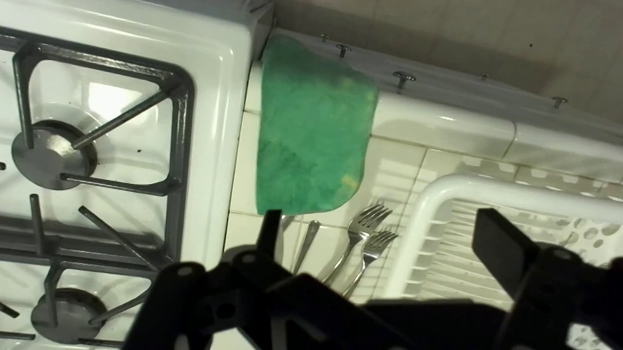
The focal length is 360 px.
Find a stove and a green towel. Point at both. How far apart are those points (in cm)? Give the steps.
Stove: at (122, 85), depth ≈ 34.8 cm
Green towel: at (319, 95), depth ≈ 33.3 cm
Offset in the image plane ≈ 19.2 cm
Depth offset = 34.8 - 33.3 = 1.5 cm
Distance = √(offset in the image plane² + depth offset²) = √(19.2² + 1.5²) = 19.3 cm
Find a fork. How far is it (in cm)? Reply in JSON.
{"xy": [371, 217], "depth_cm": 40.0}
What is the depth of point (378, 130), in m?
0.36
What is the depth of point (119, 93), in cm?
35.2
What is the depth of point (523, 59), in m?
1.25
